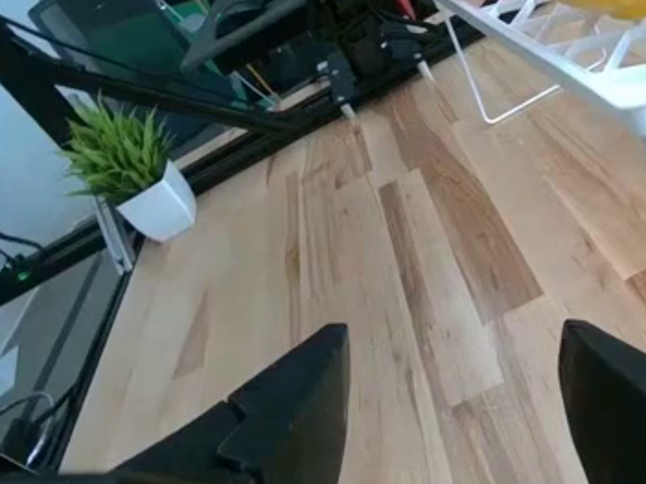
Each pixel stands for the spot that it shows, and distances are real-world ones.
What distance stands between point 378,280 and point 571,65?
10.26 inches

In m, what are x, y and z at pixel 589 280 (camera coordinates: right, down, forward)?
(0.163, 0.024, 0.346)

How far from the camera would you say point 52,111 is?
726 mm

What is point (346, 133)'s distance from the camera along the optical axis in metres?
0.718

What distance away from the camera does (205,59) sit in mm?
1235

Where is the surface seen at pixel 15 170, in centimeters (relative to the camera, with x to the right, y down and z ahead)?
(-144.7, -34.2, 306.5)

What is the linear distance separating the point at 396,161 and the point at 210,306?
22.8 centimetres

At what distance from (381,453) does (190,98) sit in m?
0.569

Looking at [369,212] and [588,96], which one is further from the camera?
[369,212]

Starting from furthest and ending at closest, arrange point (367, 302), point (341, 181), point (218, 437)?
point (341, 181)
point (367, 302)
point (218, 437)

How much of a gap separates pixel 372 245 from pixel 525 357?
0.657 ft

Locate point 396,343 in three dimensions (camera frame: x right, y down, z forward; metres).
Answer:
(0.051, 0.068, 0.401)

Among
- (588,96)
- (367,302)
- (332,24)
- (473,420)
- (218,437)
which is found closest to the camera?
(218,437)

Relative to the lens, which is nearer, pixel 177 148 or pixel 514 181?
pixel 514 181

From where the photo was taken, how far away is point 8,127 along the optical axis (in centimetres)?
301.5

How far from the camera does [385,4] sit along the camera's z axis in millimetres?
736

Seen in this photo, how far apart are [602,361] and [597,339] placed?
0.010m

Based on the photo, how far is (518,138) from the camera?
19.95 inches

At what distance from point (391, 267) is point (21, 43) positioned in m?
0.498

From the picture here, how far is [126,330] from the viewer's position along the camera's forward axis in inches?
25.17

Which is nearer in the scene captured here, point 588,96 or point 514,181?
point 588,96

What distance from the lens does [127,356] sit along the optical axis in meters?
0.596

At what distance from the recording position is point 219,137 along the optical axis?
0.851 m
